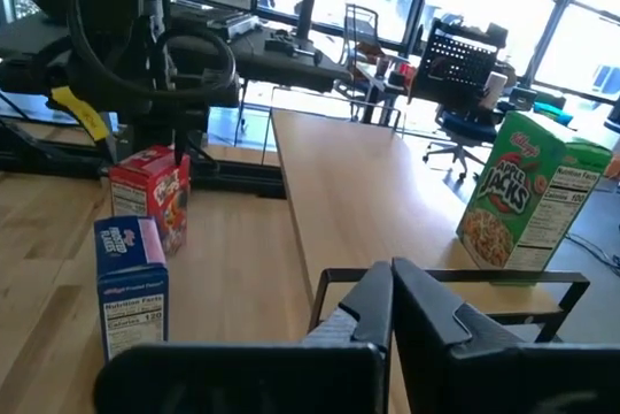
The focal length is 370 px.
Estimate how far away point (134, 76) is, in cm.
30.7
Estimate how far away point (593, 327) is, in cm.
196.4
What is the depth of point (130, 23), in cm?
29.2
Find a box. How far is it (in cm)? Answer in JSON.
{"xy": [543, 168], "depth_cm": 25.2}
